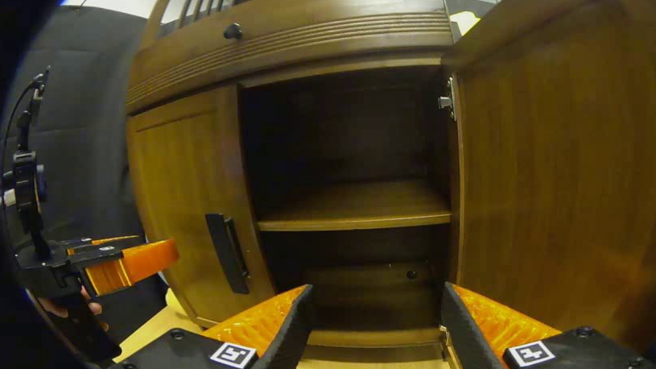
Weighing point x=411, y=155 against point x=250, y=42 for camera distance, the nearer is point x=250, y=42.
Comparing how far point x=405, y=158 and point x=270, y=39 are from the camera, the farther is point x=405, y=158.
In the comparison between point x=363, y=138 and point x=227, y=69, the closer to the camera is point x=227, y=69.
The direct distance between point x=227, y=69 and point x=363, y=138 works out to 0.410 m.
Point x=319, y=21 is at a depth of 0.353 m.
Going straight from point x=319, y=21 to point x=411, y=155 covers 0.465 m.
